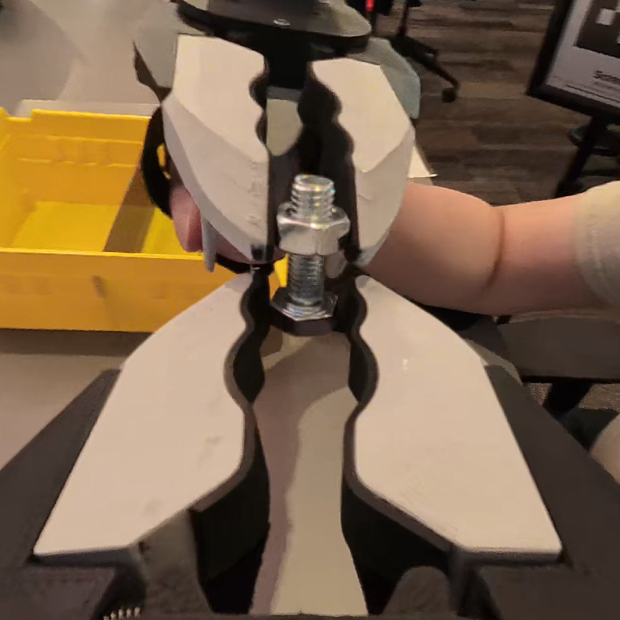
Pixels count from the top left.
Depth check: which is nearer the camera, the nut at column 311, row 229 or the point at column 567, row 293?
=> The nut at column 311, row 229.
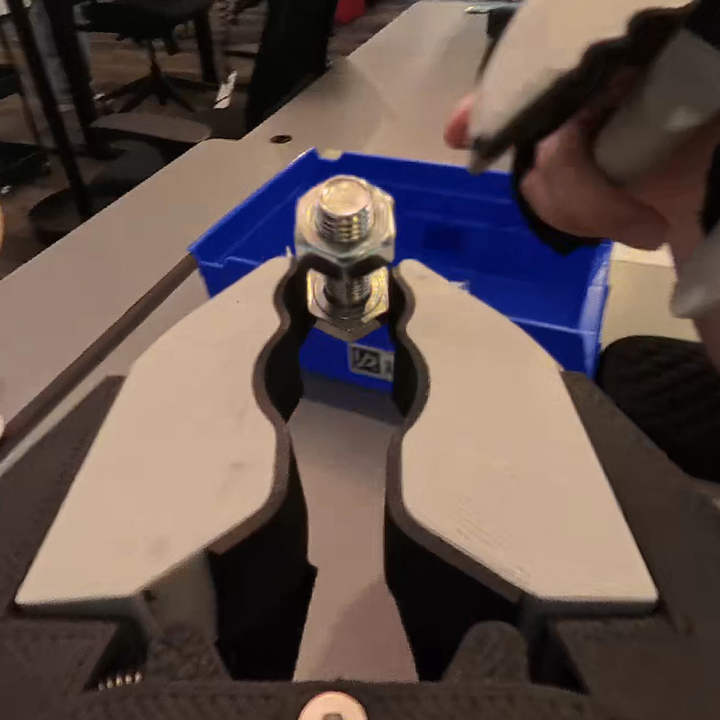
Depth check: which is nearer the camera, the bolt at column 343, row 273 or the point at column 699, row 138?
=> The bolt at column 343, row 273.
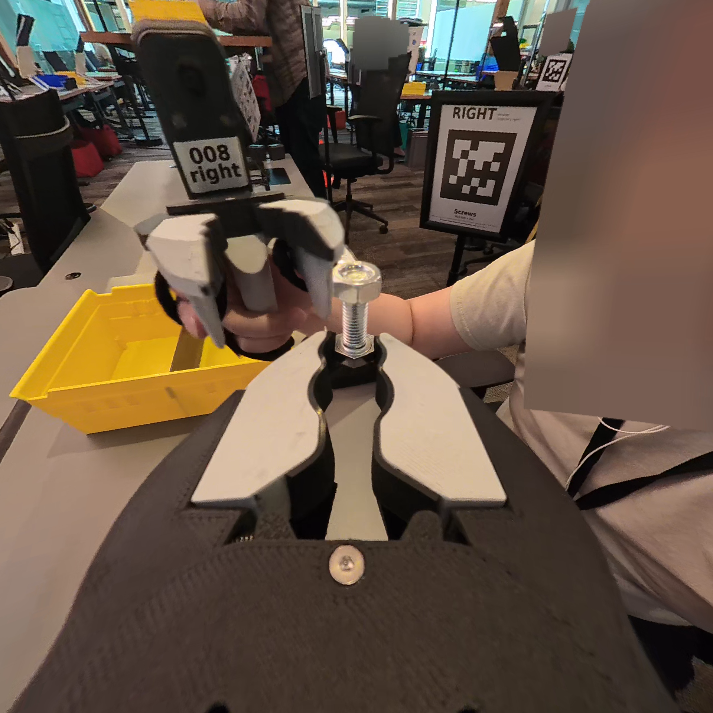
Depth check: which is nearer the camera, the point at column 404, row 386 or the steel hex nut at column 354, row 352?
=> The point at column 404, row 386.
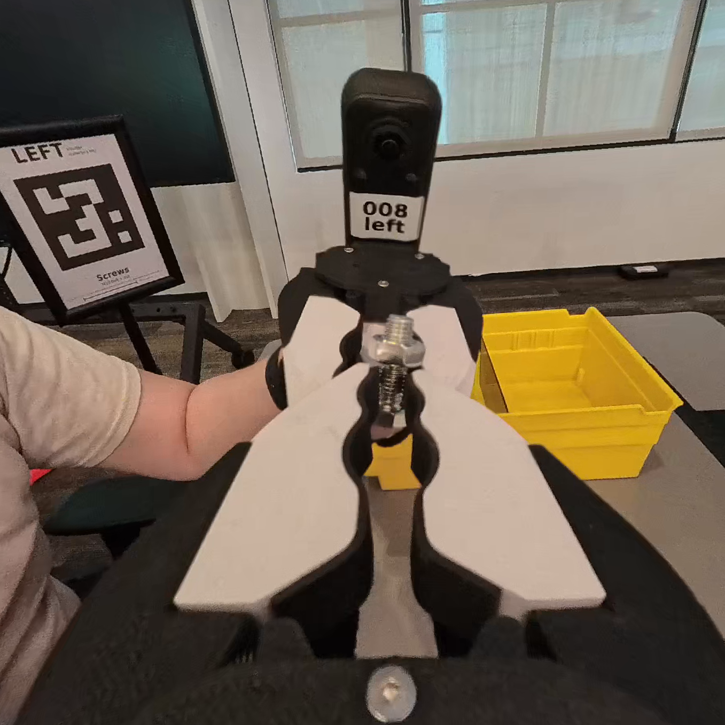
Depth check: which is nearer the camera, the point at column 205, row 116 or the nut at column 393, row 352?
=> The nut at column 393, row 352.
